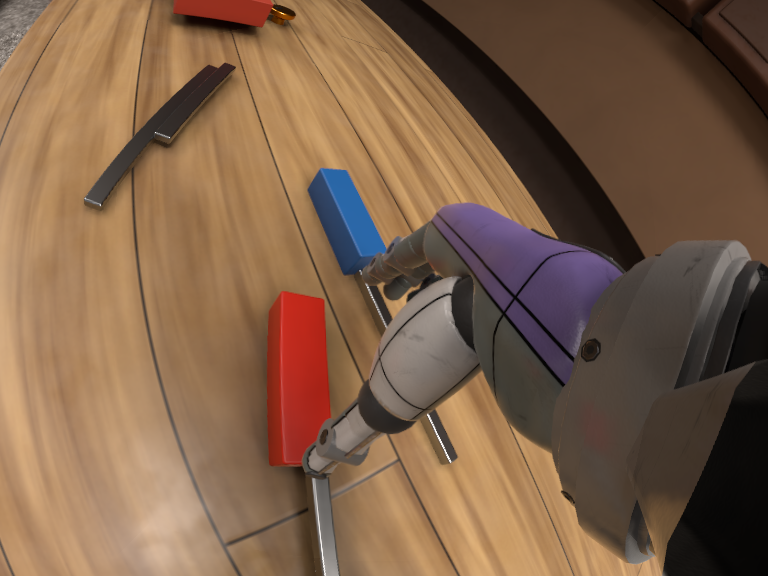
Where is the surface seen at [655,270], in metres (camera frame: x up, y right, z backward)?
(0.003, 0.043, -0.044)

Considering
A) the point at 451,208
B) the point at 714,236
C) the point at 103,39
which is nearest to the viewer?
the point at 451,208

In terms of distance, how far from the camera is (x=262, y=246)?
0.874ft

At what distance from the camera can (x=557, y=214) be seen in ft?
5.76

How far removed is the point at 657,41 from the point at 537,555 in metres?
1.89

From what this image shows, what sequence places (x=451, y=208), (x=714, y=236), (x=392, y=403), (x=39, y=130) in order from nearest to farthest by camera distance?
(x=392, y=403) → (x=451, y=208) → (x=39, y=130) → (x=714, y=236)

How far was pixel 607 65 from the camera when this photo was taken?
1.16 meters

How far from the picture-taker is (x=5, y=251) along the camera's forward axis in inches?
5.30

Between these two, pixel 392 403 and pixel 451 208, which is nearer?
pixel 392 403

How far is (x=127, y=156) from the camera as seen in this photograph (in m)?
0.22

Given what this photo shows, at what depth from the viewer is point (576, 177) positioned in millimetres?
1633

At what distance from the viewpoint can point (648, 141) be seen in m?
1.12

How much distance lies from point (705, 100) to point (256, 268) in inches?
69.77

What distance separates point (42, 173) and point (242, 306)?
211 millimetres

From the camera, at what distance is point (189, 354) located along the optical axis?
0.637 feet

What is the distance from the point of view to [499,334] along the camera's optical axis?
0.229 ft

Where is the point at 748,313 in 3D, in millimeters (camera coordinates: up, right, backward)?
(-4, 52, -30)

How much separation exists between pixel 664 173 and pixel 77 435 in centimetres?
178.8

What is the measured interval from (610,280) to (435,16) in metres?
2.90

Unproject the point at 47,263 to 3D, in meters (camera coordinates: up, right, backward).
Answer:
(0.016, -0.226, -0.155)

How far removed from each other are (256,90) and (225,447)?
395 millimetres

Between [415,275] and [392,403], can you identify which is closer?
[392,403]

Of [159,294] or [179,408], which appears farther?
[159,294]
